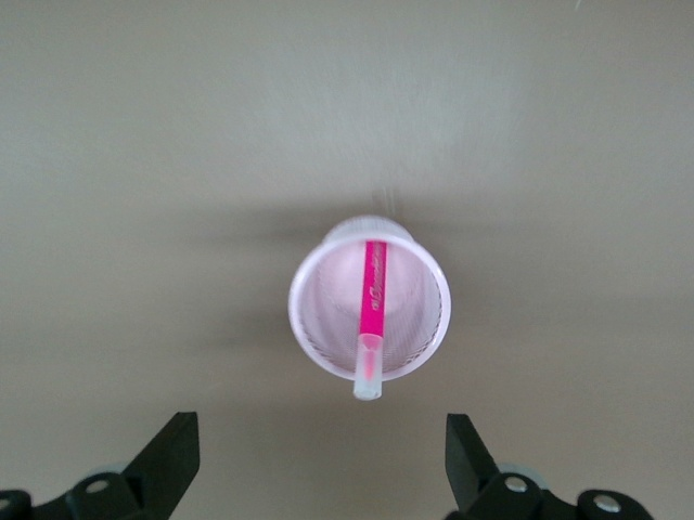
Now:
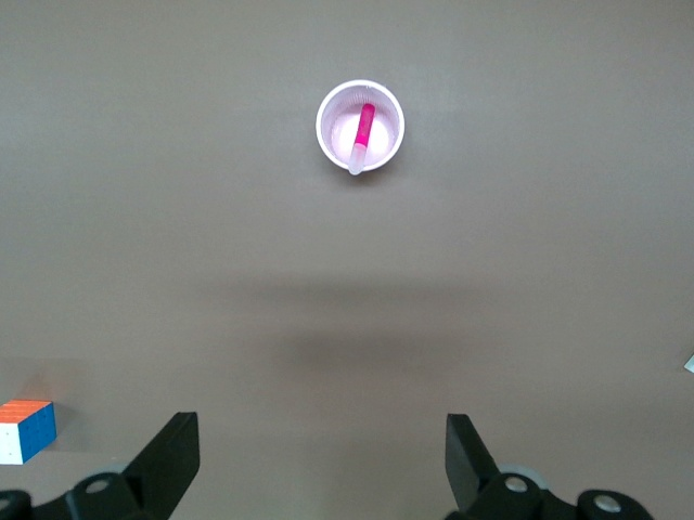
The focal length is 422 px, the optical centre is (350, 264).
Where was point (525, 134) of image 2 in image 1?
[626, 252]
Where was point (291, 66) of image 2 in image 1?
[246, 168]
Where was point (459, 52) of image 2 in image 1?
[520, 131]
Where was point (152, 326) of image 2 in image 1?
out of view
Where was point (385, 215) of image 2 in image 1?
[410, 380]
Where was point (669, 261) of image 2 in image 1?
out of view
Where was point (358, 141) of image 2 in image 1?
[368, 321]
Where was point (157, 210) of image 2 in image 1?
[63, 391]
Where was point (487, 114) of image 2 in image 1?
[566, 225]
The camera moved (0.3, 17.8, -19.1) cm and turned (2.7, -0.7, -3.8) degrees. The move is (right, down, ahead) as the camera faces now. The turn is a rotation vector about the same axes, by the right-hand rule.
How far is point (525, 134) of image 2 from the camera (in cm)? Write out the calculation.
In image 1: (626, 252)
Lens distortion: small
Corrected for the turn = (626, 252) rotated by (-2.7, 0.7, 3.8) degrees = (633, 291)
Disparity in y = 291 - 134 = 157 px
Pixels from centre = 291 - 264 = 27 px
Depth = (focal length · move down - pixels from centre · move ahead) / disparity = (422 · 17.8 - 27 · (-19.1)) / 157 = (7511.6 - (-515.7)) / 157 = 8027.3 / 157 = 51.1 cm
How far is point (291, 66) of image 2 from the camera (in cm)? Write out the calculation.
In image 1: (246, 168)
Lens distortion: small
Corrected for the turn = (246, 168) rotated by (-2.7, 0.7, 3.8) degrees = (258, 183)
Disparity in y = 183 - 66 = 117 px
Pixels from centre = 183 - 264 = -81 px
Depth = (focal length · move down - pixels from centre · move ahead) / disparity = (422 · 17.8 - (-81) · (-19.1)) / 117 = (7511.6 - 1547.1) / 117 = 5964.5 / 117 = 51.0 cm
